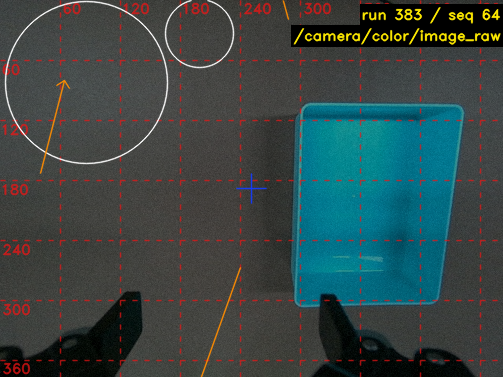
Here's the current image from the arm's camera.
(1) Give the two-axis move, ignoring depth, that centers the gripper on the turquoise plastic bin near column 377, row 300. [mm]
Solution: Right 217 mm, down 161 mm
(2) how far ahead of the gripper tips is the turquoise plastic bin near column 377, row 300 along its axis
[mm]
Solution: 316 mm
